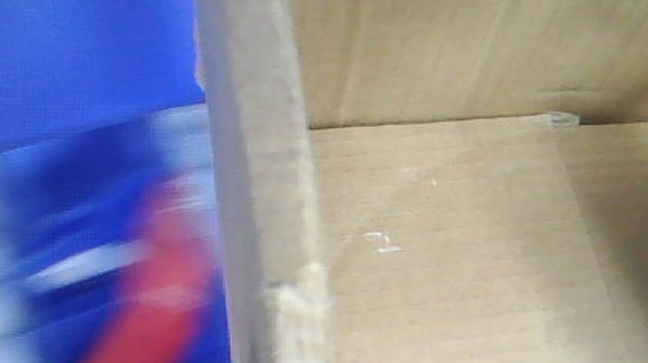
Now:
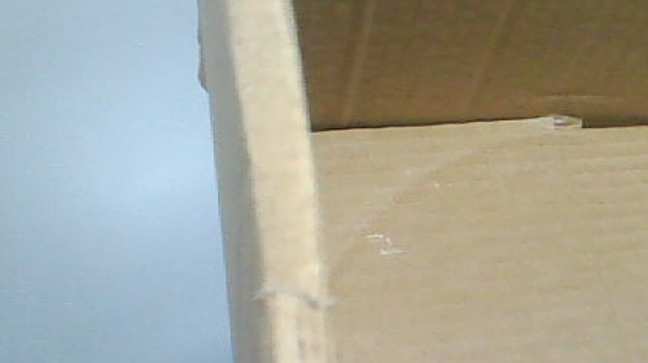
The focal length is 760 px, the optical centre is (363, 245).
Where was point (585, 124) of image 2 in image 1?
[583, 121]
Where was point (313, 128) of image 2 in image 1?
[310, 127]
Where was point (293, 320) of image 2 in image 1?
moved
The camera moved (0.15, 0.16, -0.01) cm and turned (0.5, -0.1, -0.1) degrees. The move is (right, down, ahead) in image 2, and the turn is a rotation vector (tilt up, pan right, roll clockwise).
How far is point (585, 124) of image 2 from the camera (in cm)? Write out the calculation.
In image 1: (583, 121)
Lens distortion: small
Without the rotation = (583, 121) rotated by (-0.5, 0.1, 0.1) degrees = (584, 128)
Parallax in y = 128 - 124 = 4 px, too small to triangulate
Depth by eye ≈ 36.0 cm
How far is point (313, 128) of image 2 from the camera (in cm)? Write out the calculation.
In image 1: (310, 127)
Lens distortion: small
Without the rotation = (310, 127) rotated by (-0.5, 0.1, 0.1) degrees = (312, 134)
Parallax in y = 134 - 128 = 6 px, too small to triangulate
Depth by eye ≈ 34.7 cm
